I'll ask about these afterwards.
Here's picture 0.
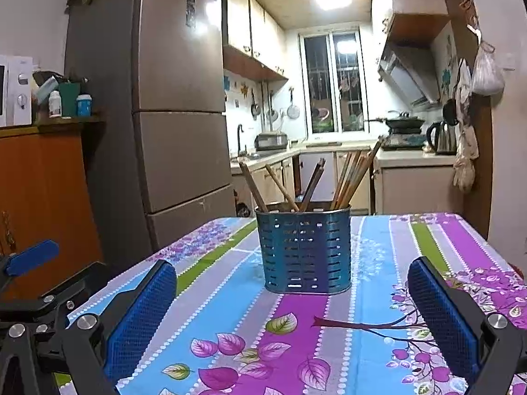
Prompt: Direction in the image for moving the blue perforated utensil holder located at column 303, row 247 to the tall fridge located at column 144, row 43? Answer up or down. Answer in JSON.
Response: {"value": "up"}

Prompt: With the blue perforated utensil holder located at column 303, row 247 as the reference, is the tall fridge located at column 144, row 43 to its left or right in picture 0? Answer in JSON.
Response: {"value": "left"}

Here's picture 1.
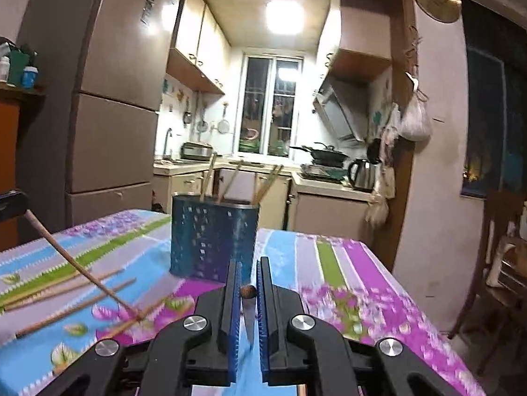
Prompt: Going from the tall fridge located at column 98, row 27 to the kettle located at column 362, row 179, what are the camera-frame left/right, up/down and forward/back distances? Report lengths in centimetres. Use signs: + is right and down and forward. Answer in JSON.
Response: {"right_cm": 127.7, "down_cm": 50.3, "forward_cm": 95.2}

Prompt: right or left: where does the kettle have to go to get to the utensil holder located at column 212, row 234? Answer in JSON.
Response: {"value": "left"}

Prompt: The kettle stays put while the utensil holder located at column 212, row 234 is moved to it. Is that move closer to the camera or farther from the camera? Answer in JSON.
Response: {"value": "farther"}

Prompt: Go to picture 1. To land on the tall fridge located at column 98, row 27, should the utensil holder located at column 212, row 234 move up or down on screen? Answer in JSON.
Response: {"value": "up"}

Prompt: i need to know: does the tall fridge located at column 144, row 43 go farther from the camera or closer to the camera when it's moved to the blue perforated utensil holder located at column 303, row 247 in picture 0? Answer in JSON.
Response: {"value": "closer"}

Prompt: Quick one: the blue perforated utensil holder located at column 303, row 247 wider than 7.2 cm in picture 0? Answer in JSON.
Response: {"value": true}

